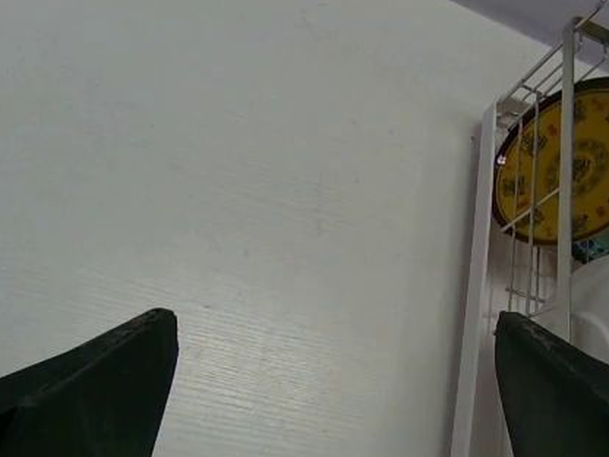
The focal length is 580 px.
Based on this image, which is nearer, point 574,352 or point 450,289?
point 574,352

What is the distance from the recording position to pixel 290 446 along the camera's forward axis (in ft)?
1.29

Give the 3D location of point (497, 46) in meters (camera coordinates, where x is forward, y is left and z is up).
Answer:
(0.617, -0.209, 0.198)

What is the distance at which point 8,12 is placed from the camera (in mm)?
466

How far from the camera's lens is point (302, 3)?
0.56 meters

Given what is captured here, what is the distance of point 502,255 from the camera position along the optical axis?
0.49 m

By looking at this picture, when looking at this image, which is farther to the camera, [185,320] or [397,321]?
[397,321]

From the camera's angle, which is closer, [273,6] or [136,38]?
[136,38]

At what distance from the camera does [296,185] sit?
0.48 meters

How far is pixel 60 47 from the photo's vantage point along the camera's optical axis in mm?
467

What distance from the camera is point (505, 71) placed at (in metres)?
0.61

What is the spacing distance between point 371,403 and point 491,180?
0.21 m

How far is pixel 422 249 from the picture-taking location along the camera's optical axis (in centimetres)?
48.9

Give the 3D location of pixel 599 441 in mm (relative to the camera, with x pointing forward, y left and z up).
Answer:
(79, -43, -31)

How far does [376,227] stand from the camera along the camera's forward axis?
484 mm

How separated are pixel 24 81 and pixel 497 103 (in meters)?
0.39

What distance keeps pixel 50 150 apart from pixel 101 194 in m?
0.05

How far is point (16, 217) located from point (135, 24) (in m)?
0.19

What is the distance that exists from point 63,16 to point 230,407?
1.089 ft

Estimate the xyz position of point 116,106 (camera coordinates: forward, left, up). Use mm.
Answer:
(460, 144, 93)

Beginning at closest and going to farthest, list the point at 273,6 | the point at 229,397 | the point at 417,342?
1. the point at 229,397
2. the point at 417,342
3. the point at 273,6

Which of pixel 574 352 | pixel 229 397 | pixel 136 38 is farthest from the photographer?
pixel 136 38

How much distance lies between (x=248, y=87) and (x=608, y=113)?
29.5 centimetres
